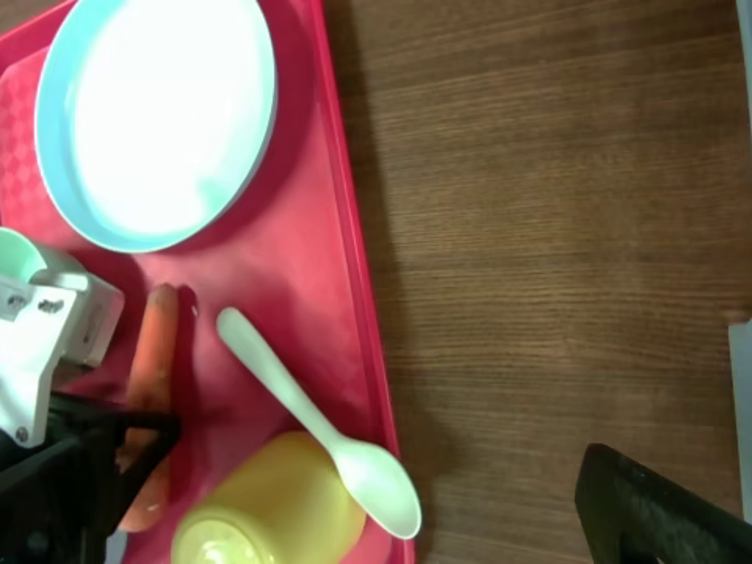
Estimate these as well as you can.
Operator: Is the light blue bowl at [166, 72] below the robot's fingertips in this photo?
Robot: No
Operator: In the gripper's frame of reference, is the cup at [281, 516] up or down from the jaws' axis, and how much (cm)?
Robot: Down by 11.0 centimetres
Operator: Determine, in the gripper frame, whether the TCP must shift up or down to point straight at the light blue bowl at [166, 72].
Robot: Up
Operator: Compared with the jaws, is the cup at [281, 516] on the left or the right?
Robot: Left
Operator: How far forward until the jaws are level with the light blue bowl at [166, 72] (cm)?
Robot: 27.9 centimetres
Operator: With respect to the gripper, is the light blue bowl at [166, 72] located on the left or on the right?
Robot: Left
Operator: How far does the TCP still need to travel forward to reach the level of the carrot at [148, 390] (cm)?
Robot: 17.5 centimetres
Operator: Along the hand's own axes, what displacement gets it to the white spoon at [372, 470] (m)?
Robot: Right by 0.018 metres, down by 0.114 metres and forward by 0.113 metres
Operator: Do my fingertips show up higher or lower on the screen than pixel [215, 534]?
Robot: Higher
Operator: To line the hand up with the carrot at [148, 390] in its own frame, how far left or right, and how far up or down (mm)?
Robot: Left by 112 millimetres and down by 114 millimetres
